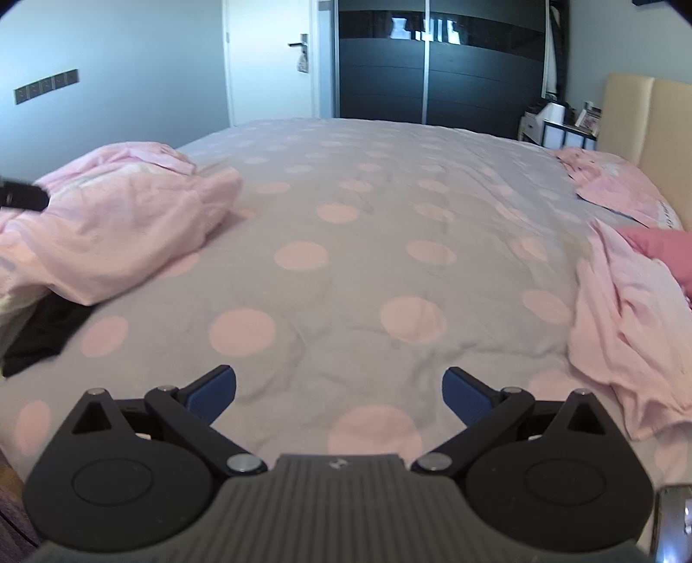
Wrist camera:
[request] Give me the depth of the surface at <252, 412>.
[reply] Close to 24.6 centimeters.
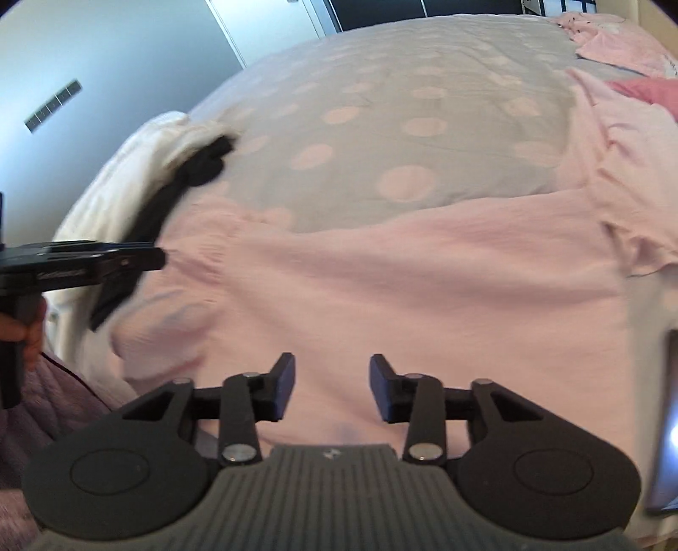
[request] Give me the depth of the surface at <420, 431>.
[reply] Close to 6.4 centimeters.
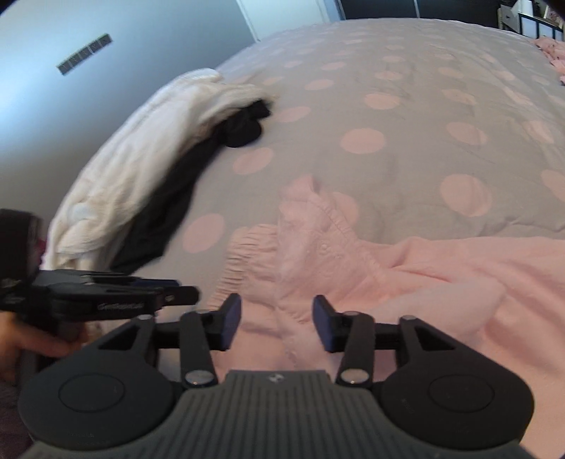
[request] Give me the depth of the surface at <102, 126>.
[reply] Close to 133.3 centimeters.
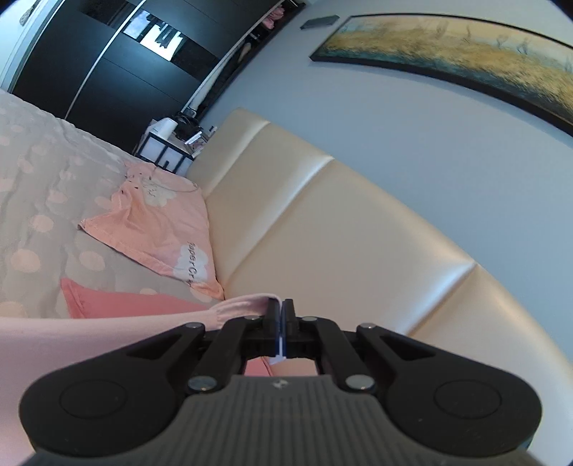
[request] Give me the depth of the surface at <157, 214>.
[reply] Close to 73.2 centimeters.
